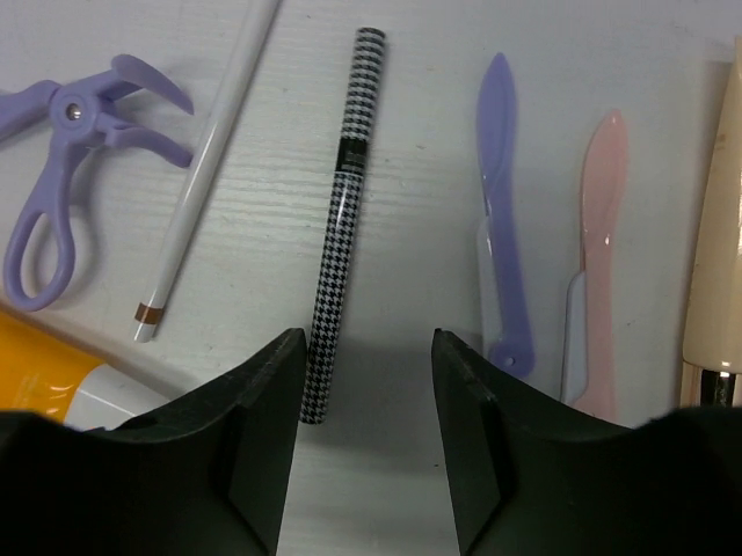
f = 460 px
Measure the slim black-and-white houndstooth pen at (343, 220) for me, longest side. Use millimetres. Around 132 mm long.
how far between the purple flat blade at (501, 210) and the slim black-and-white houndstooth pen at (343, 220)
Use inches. ~2.0 in
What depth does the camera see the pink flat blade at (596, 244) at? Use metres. 0.146 m.
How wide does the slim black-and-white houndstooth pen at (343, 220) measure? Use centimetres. I'd estimate 1.1 cm.
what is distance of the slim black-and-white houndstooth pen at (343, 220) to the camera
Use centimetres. Its depth is about 14.9 cm.
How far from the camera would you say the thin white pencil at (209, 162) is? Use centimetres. The depth is 15.2 cm.
